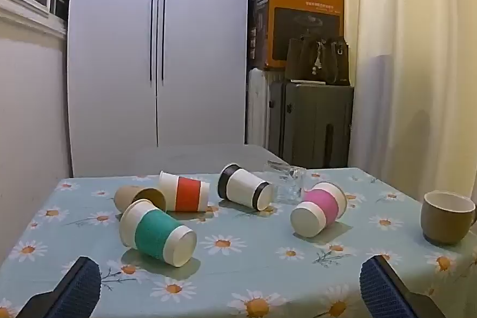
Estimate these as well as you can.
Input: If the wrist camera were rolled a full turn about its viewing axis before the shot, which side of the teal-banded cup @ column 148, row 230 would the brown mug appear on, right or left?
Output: right
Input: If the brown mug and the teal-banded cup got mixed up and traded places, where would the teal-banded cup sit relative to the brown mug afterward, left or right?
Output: right
